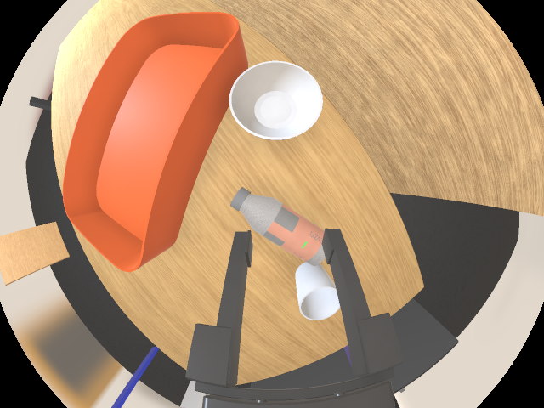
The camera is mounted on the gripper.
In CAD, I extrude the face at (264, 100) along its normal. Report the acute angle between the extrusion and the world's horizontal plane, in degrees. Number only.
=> 86
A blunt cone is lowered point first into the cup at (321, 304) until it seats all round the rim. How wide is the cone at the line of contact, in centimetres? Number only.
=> 5.1
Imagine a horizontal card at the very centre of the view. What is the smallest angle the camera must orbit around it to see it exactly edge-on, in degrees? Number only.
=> 84
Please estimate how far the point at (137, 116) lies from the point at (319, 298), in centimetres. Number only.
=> 44.4
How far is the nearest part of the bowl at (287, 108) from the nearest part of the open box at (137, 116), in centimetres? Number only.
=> 1.1
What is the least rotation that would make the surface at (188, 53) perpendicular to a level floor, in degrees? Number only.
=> 90
